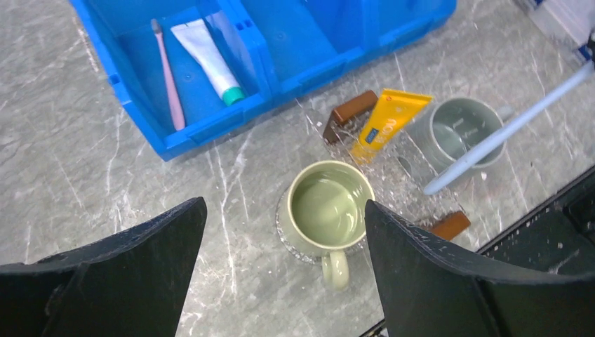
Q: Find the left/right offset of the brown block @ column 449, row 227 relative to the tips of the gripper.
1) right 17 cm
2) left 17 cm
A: 1)
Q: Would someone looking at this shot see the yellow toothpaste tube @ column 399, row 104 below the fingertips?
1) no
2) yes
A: 1)
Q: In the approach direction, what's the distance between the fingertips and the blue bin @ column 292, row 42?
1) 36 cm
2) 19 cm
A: 1)
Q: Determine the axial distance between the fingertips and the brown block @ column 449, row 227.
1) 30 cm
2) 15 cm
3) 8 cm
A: 3)
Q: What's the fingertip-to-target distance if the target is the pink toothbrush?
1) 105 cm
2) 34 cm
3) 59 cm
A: 2)
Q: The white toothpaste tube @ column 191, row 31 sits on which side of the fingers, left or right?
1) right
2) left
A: 2)
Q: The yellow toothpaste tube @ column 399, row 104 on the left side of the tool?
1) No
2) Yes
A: 1)
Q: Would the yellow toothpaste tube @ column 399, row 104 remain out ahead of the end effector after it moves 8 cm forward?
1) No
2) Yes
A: 2)
